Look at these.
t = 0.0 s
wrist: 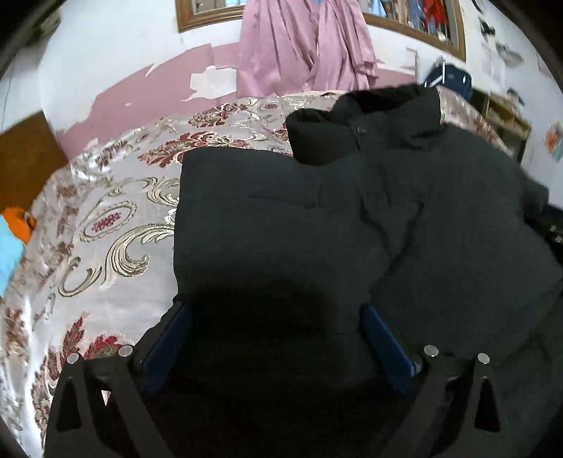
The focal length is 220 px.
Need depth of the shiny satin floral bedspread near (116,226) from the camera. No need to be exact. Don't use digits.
seventeen centimetres
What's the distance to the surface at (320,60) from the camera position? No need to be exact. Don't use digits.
sixty-nine centimetres
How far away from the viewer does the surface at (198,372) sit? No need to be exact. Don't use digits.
nine centimetres
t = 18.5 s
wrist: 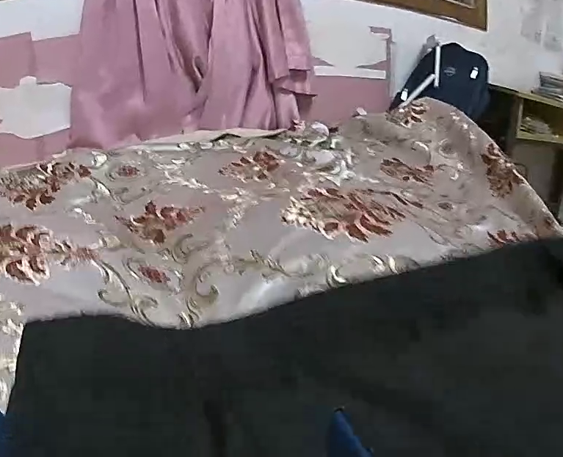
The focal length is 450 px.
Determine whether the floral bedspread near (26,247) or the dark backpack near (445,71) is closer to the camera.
the floral bedspread
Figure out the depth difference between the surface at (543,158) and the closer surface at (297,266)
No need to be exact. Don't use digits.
one hundred fifty-three centimetres
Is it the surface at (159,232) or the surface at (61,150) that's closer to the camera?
the surface at (159,232)
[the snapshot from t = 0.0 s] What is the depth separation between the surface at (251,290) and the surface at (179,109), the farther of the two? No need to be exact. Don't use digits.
seventy centimetres
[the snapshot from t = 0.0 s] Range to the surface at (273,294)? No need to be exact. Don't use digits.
eleven centimetres
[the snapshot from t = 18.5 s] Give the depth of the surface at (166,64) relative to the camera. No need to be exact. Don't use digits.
one hundred ten centimetres
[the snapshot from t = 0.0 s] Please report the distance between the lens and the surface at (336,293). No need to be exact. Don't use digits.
eleven centimetres
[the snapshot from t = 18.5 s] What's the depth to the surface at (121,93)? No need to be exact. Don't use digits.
one hundred ten centimetres
